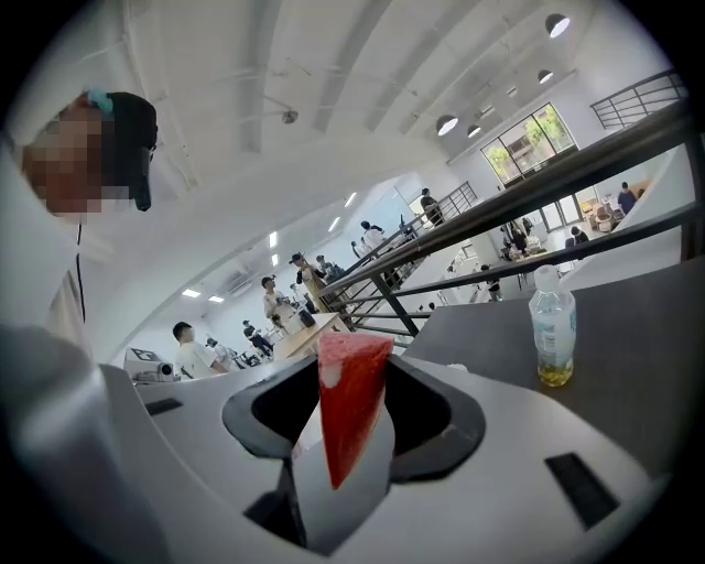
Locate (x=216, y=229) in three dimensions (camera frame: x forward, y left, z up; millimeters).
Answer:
(1891, 1888, 645)

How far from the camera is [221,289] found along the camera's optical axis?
5.212 m

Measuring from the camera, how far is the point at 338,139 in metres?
3.036

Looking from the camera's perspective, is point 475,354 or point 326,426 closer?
point 326,426

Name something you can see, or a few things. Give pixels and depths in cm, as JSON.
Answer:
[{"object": "watermelon", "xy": [350, 411], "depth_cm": 7.6}]

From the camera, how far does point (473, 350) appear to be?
33.9 centimetres

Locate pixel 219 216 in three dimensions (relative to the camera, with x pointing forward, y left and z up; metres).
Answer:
(1.924, 1.885, 0.848)

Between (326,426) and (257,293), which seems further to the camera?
(257,293)

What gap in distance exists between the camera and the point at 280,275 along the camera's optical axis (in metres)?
6.355

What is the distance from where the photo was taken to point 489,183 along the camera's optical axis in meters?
4.591

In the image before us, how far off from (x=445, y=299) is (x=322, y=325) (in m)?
2.867

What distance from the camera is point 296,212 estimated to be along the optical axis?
2.458m

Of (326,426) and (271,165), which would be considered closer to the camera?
(326,426)

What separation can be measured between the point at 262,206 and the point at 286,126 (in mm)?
1530

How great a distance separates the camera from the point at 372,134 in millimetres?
3526

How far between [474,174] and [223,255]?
25.364 feet

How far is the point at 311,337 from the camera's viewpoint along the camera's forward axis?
149.8 centimetres

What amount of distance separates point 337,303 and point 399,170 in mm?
3804
